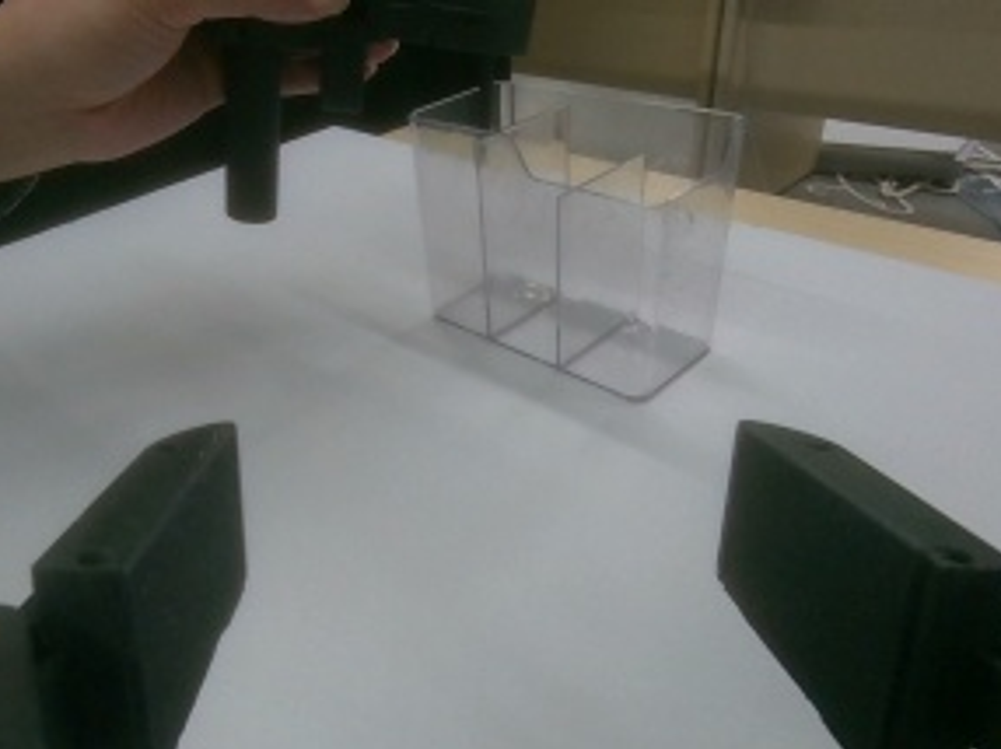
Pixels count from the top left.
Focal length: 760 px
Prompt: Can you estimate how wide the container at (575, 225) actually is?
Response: 13.3 cm

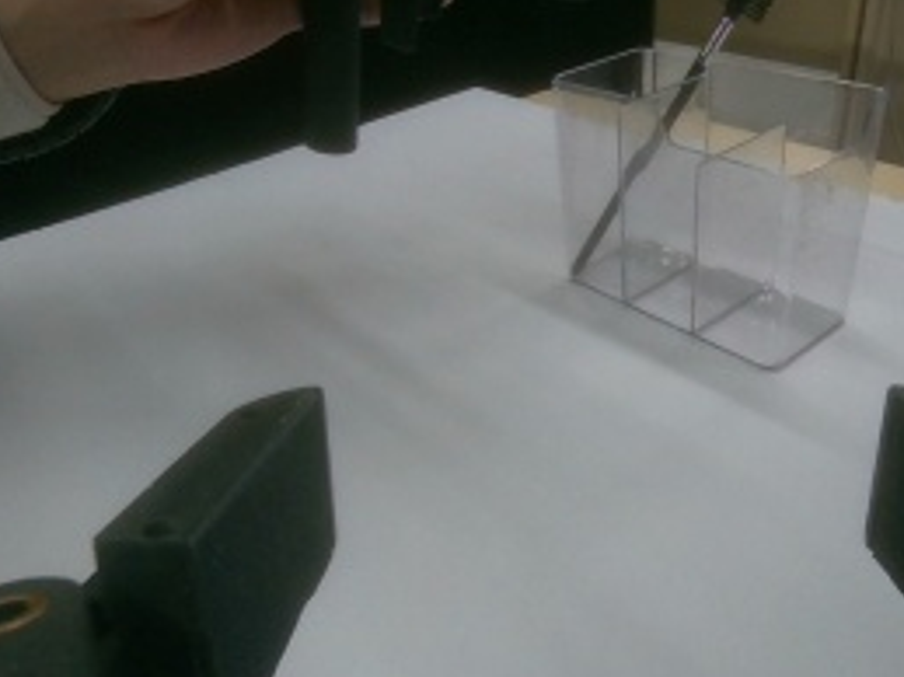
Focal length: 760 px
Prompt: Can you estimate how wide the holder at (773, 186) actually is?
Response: 14.0 cm

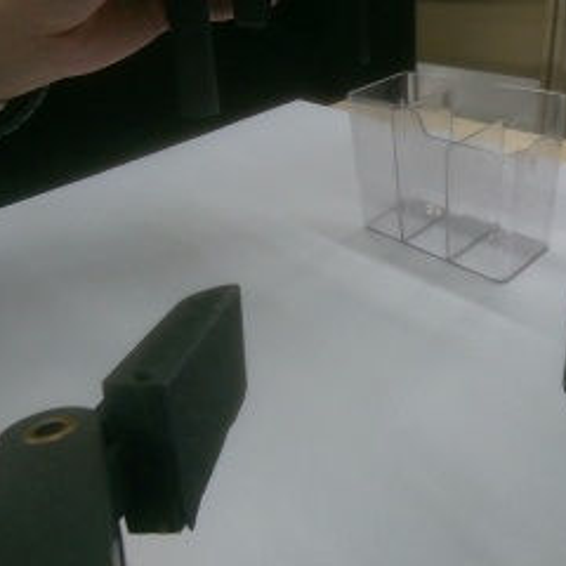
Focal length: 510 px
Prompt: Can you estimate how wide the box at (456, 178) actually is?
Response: 13.4 cm

